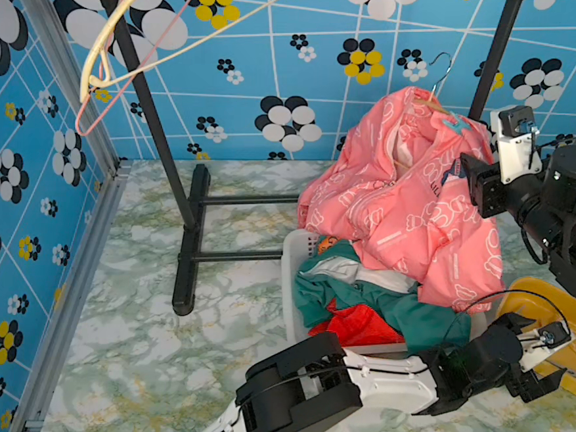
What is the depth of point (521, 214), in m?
0.59
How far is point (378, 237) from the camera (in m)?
0.80
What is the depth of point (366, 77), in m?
1.08
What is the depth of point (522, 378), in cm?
74.8
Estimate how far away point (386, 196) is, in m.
0.84
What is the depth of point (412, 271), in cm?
77.8
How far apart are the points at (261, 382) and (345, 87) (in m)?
0.74
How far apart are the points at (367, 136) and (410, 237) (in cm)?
24.7
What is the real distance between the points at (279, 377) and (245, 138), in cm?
76.5
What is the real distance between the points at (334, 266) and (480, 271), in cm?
30.2
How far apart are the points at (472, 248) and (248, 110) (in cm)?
67.6
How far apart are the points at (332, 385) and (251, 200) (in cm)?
68.1
